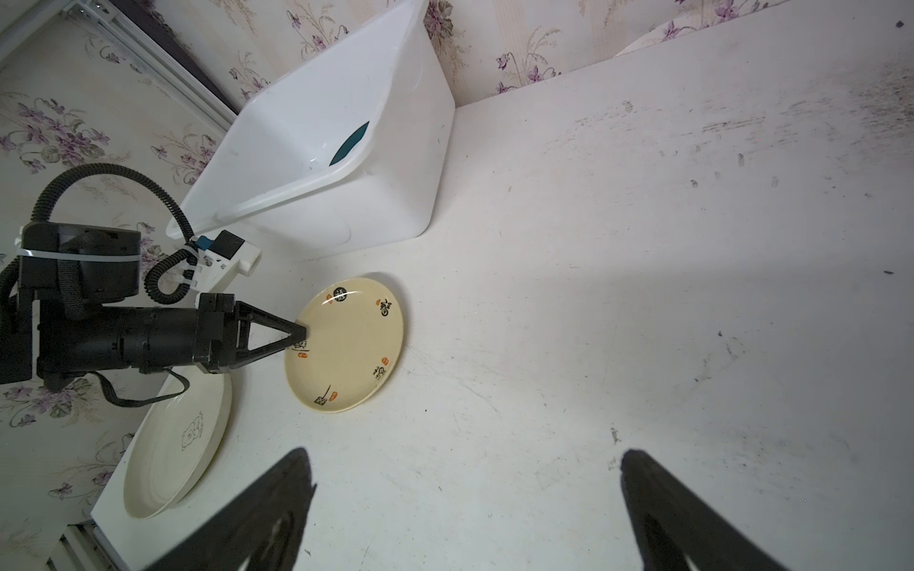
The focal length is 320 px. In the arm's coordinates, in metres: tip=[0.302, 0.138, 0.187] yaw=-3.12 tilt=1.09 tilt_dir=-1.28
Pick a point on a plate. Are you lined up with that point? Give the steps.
Plate: pixel (341, 363)
Going straight down, the gripper lands at: (575, 486)
Error right in the picture: about -0.257 m
Error up in the picture: about 0.122 m
Picture right, in the arm's axes = (cos(yaw), sin(yaw)) = (cos(-3.12), sin(-3.12)) = (-1.000, -0.022)
Picture up, in the arm's axes = (-sin(yaw), cos(yaw)) = (0.022, -1.000)
Move = error right * picture right + error up * picture up = -0.257 * (-1.000, -0.022) + 0.122 * (0.022, -1.000) = (0.260, -0.116) m
Goal = tip + move = (0.302, 0.138) + (0.260, -0.116) = (0.562, 0.022) m
Length of the move = sqrt(0.260^2 + (-0.116)^2) = 0.285 m
Lined up (within 0.02 m)? 0.285 >= 0.02, so no
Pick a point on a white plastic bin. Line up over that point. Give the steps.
White plastic bin: pixel (306, 207)
Going straight down, the gripper lands at: (575, 486)
Error right in the picture: about -0.244 m
Error up in the picture: about 0.265 m
Picture right, in the arm's axes = (cos(yaw), sin(yaw)) = (cos(-3.12), sin(-3.12)) = (-1.000, -0.022)
Picture up, in the arm's axes = (-sin(yaw), cos(yaw)) = (0.022, -1.000)
Move = error right * picture right + error up * picture up = -0.244 * (-1.000, -0.022) + 0.265 * (0.022, -1.000) = (0.250, -0.260) m
Goal = tip + move = (0.302, 0.138) + (0.250, -0.260) = (0.552, -0.122) m
Length of the move = sqrt(0.250^2 + (-0.260)^2) = 0.361 m
Lined up to begin with (within 0.02 m)? 0.361 >= 0.02, so no
